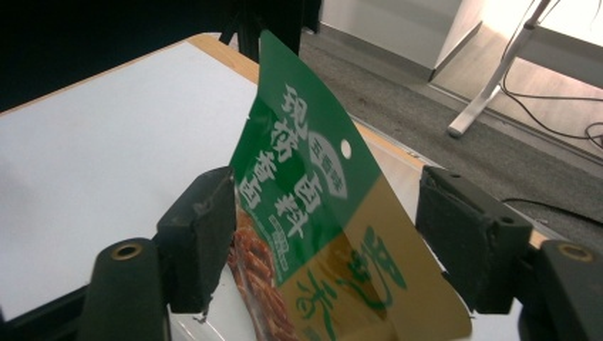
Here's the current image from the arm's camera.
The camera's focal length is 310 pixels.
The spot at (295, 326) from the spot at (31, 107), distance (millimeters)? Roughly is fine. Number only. 506
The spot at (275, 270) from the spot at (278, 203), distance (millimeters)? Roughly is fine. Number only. 48
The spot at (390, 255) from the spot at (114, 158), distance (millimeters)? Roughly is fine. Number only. 398
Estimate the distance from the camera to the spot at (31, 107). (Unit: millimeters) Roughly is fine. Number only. 453
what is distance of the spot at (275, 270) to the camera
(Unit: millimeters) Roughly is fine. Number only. 213
